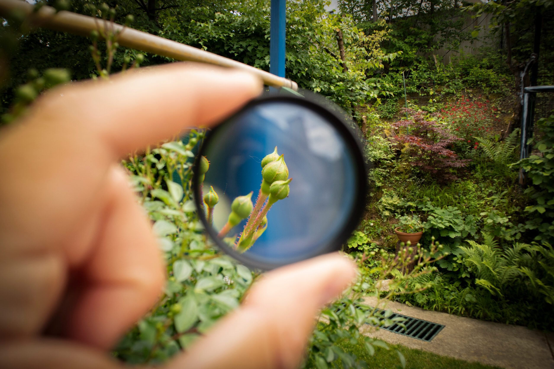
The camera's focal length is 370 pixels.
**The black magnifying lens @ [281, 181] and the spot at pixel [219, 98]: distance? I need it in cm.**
3.7 centimeters

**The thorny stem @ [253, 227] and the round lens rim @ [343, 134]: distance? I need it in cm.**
4.9 centimeters

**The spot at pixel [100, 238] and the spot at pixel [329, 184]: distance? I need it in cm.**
6.6 centimeters

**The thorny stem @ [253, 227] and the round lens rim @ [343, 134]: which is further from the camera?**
The thorny stem

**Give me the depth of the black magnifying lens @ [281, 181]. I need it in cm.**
12.3 centimeters

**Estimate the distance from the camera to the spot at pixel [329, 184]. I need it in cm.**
11.5 centimeters

